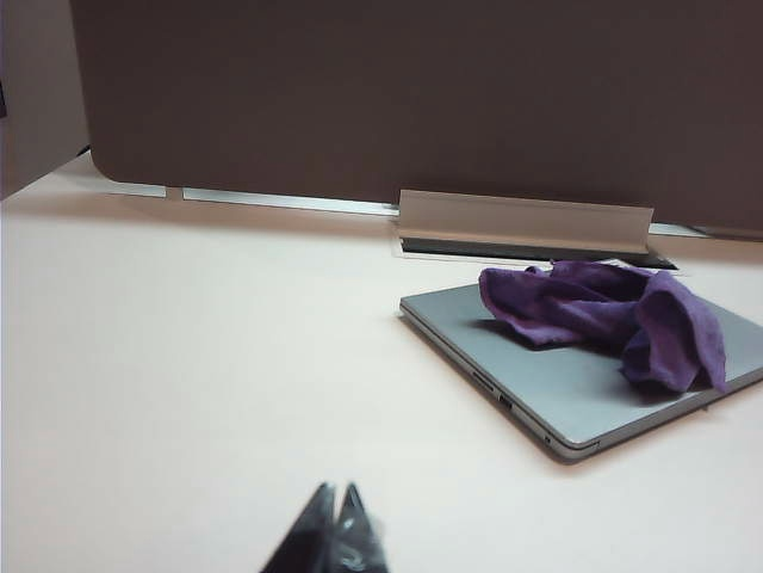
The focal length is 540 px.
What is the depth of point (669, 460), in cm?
39.0
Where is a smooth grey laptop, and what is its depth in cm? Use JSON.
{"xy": [568, 393], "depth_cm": 41.5}
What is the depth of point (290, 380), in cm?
42.7
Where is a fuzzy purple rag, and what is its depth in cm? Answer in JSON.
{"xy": [637, 313], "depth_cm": 42.4}
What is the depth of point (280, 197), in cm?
80.4
